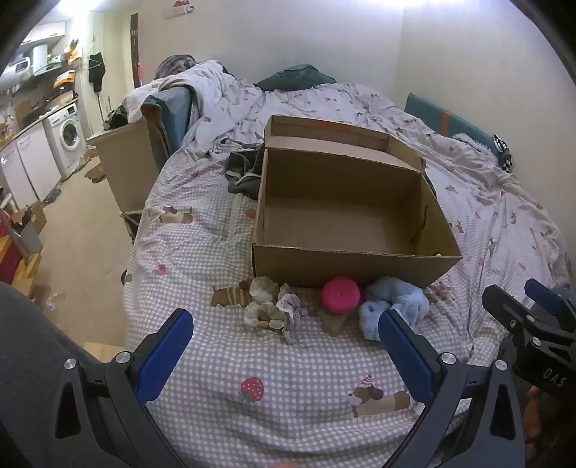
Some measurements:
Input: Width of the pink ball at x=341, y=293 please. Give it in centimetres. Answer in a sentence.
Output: For the pink ball at x=341, y=293, the width is 4.8cm.
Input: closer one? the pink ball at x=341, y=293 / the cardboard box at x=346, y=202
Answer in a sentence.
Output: The nearer to the camera, of the pink ball at x=341, y=293 and the cardboard box at x=346, y=202, is the pink ball.
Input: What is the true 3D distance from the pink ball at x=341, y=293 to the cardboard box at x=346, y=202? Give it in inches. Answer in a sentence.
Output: A straight line from the pink ball at x=341, y=293 to the cardboard box at x=346, y=202 would be 8.3in long.
